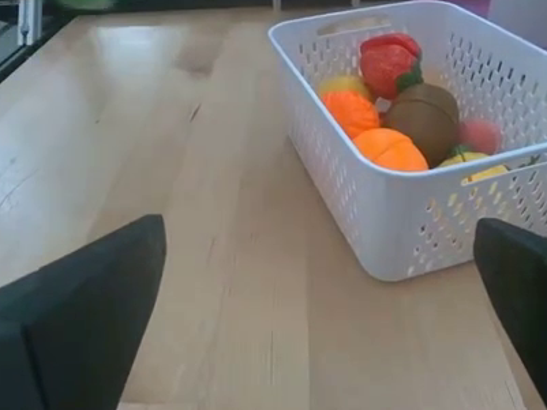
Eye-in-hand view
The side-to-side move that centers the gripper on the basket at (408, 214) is 0.049 m to the right.
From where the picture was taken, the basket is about 0.206 m away.
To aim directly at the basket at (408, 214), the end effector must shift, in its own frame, down.
